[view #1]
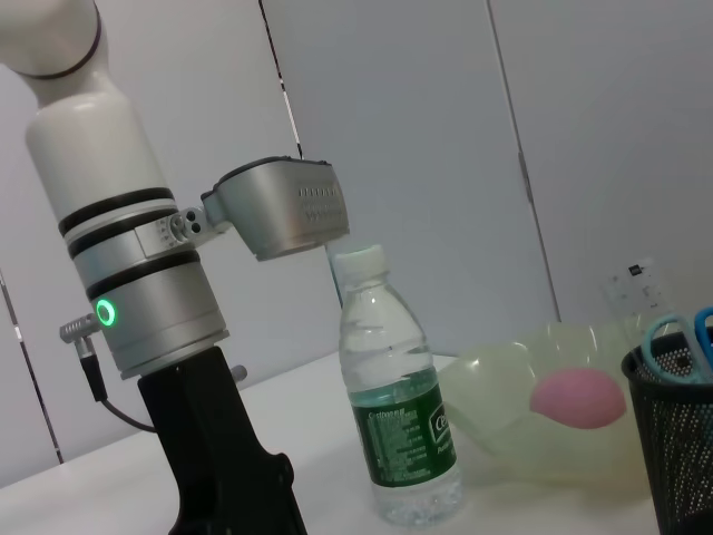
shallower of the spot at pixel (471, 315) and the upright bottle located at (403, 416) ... upright bottle located at (403, 416)
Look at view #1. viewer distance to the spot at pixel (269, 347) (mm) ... 917
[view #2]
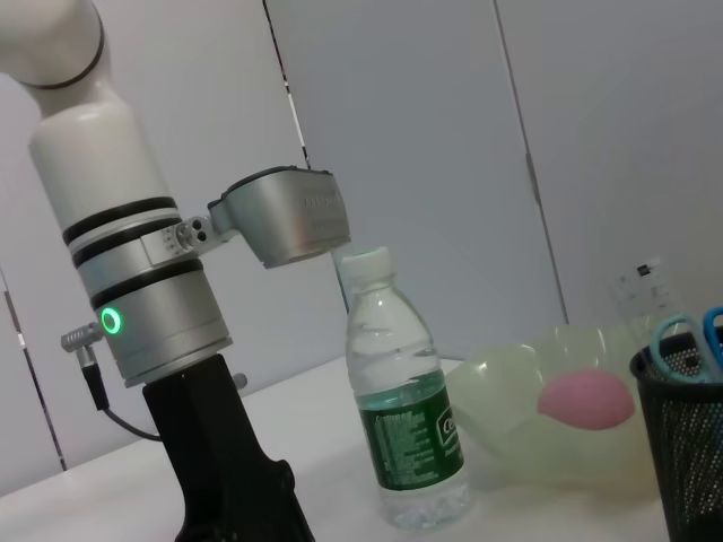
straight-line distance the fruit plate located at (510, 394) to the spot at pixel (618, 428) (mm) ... 168
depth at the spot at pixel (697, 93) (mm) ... 483
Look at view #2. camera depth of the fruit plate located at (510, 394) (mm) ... 561
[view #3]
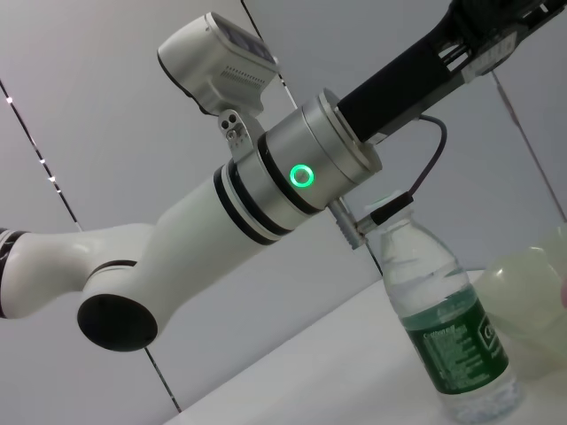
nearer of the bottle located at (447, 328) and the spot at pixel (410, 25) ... bottle located at (447, 328)
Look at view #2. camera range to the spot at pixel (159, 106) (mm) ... 854
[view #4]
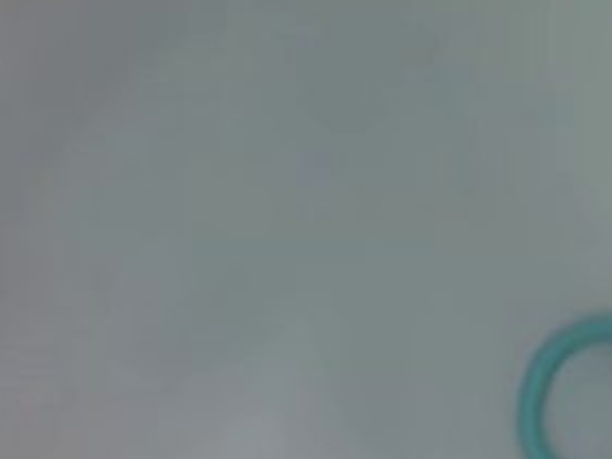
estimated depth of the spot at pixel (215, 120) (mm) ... 262
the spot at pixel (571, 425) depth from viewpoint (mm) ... 234
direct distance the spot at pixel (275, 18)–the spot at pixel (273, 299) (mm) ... 56
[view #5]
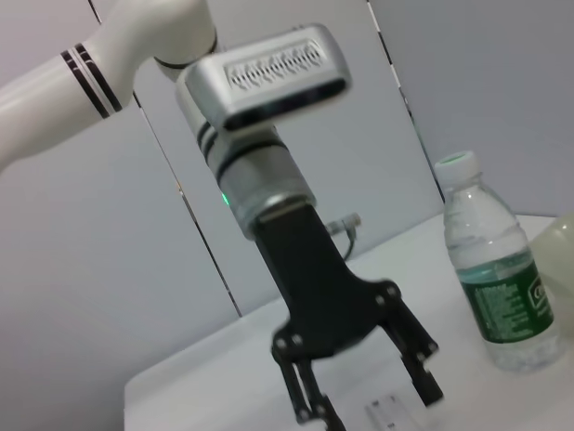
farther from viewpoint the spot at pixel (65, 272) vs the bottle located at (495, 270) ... spot at pixel (65, 272)
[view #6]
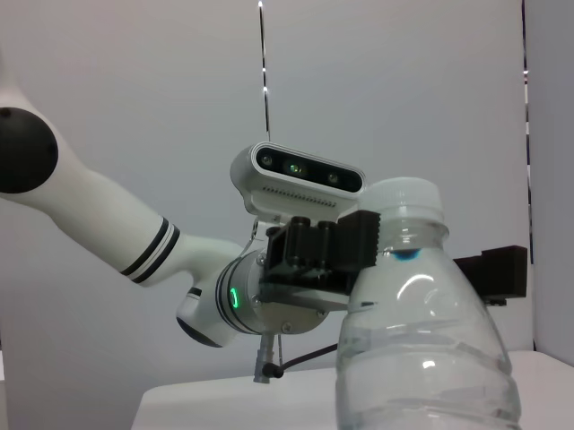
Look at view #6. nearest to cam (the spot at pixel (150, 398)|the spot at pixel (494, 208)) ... spot at pixel (150, 398)
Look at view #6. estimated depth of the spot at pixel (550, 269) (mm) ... 817
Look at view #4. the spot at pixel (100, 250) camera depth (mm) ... 263
